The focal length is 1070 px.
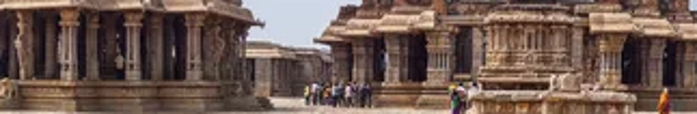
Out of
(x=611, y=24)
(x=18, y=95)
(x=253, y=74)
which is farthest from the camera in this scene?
(x=253, y=74)

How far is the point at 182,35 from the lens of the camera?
27377mm

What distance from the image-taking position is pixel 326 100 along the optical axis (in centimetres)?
3512

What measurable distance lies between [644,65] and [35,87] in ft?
56.3

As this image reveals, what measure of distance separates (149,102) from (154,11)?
7.05ft

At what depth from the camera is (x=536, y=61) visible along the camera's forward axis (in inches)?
739

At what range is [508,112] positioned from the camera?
13.9 metres

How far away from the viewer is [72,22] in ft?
81.4

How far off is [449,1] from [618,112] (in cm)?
1909

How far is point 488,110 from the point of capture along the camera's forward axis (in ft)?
45.5

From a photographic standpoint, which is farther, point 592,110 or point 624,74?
point 624,74

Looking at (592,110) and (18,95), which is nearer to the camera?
(592,110)

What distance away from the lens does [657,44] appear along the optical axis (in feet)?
102

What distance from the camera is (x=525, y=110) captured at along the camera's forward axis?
13864 mm

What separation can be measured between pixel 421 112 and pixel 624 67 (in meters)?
8.80

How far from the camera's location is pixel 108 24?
1034 inches

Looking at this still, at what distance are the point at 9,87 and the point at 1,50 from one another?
3329 millimetres

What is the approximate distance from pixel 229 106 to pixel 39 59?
16.0 ft

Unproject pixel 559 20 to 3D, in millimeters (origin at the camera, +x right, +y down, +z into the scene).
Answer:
(3782, -656, 19002)

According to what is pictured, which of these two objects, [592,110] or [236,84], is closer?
[592,110]

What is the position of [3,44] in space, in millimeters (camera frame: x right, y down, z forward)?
(-8932, -336, 27731)

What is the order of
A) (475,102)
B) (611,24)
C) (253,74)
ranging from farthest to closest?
(253,74)
(611,24)
(475,102)

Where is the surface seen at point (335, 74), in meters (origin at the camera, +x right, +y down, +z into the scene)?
(-0.47, 0.63, 38.71)
